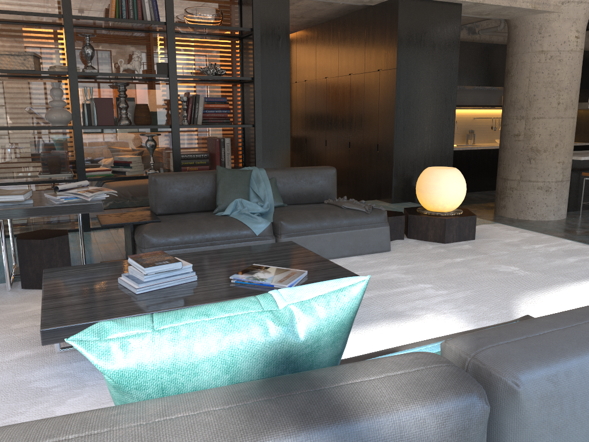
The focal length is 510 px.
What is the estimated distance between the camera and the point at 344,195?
25.7 ft

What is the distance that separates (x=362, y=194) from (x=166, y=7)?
12.0 feet

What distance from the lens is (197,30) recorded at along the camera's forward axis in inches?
222

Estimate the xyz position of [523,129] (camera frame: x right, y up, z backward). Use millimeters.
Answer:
(3479, 1387, -7761)

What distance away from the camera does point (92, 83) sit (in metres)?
5.48

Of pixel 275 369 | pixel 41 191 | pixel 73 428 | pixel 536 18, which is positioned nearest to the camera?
pixel 73 428

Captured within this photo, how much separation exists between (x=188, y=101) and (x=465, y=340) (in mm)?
5052

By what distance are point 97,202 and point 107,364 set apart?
9.22 ft

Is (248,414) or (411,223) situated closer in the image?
(248,414)

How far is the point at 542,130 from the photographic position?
7.63 meters

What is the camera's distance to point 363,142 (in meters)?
7.23

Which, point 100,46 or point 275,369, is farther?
point 100,46

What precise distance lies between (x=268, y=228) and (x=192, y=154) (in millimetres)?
2264

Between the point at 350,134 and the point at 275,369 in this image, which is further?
the point at 350,134

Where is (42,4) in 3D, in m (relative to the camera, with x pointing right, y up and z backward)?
(-2.54, 2.18, -5.15)

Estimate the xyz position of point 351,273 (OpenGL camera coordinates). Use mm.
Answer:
(299, -278, -2692)

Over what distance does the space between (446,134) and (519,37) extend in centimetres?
216

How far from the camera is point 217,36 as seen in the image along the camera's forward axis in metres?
5.93

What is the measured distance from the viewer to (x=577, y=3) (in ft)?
23.5

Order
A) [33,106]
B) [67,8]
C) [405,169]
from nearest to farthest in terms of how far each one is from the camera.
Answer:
[67,8] < [33,106] < [405,169]

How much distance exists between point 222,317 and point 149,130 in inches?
207

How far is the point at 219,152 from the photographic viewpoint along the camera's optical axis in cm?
583

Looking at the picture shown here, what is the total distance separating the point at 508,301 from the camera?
10.4 ft
